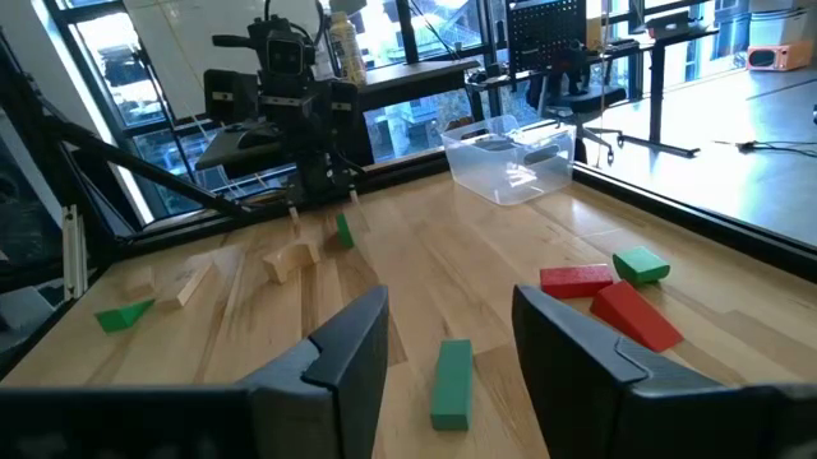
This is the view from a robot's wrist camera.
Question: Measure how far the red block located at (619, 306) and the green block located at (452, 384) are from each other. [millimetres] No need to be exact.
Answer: 148 mm

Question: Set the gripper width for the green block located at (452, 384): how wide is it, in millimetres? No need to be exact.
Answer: 25 mm

